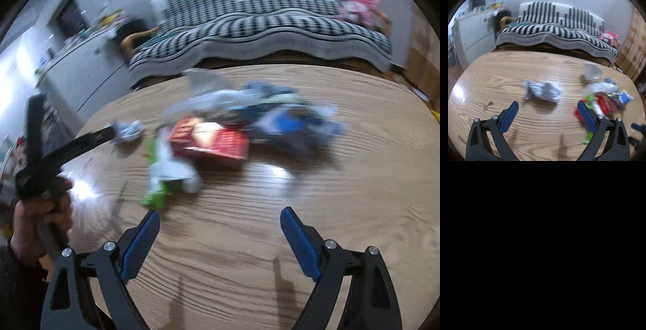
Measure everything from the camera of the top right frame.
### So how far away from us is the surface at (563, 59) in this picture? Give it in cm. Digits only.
32.4

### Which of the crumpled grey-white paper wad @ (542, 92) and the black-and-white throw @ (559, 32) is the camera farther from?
black-and-white throw

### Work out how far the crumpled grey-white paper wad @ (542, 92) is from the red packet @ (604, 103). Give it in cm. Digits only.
15.6

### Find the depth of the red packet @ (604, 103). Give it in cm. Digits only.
14.3

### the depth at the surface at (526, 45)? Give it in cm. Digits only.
73.6

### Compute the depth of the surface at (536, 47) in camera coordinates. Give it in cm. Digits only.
75.5

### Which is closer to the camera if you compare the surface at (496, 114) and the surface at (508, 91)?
surface at (496, 114)

